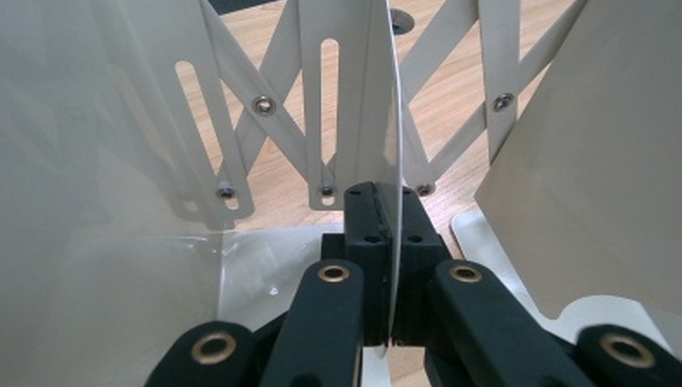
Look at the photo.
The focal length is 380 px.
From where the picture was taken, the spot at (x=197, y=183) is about 177 mm away.
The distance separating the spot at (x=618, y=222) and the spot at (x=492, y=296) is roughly 99 mm.
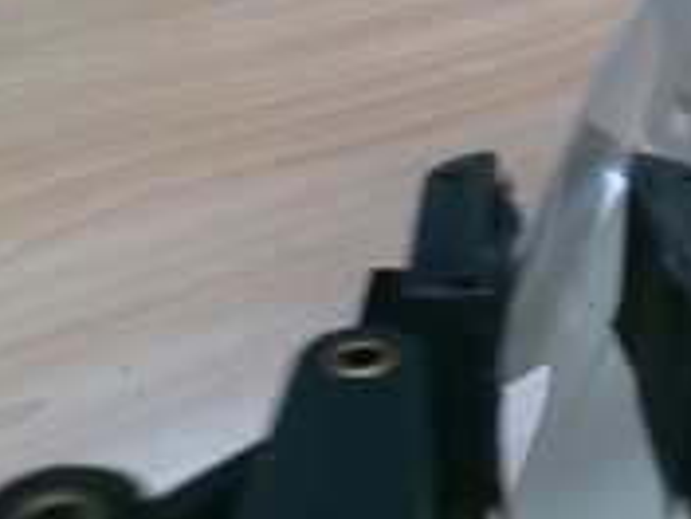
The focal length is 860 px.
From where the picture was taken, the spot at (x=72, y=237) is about 264 mm away.
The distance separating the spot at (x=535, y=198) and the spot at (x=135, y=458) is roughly 134 mm.
